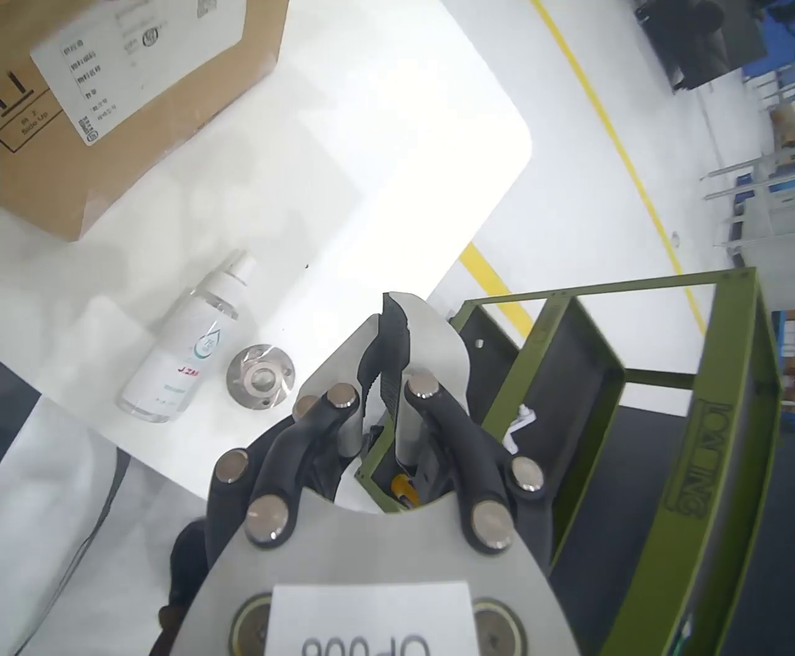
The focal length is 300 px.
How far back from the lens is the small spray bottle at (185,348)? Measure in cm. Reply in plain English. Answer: From where the picture was taken, the small spray bottle at (185,348) is about 21.2 cm away.
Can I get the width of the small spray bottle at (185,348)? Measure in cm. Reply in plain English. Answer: The small spray bottle at (185,348) has a width of 4.0 cm.
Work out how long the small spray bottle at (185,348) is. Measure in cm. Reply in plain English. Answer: At its longest, the small spray bottle at (185,348) measures roughly 14.1 cm.
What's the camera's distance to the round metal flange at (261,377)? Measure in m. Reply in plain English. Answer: Looking through the camera, the round metal flange at (261,377) is about 0.253 m away.
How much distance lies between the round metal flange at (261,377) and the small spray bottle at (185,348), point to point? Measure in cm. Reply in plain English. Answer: Measured in 3D, the distance from the round metal flange at (261,377) to the small spray bottle at (185,348) is 6.3 cm.
